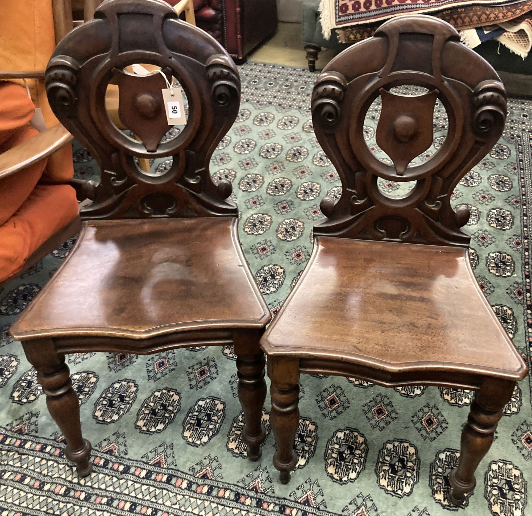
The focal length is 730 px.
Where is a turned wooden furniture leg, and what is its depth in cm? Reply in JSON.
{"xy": [60, 399], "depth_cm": 131.4}
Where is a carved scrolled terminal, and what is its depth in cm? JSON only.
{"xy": [489, 108], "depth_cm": 124.7}
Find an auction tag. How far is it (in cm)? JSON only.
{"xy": [174, 106], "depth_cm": 137.7}
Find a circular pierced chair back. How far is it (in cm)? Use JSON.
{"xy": [406, 130], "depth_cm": 130.1}
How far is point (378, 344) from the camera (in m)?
1.208
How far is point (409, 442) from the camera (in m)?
1.466
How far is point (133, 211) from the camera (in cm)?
147.4
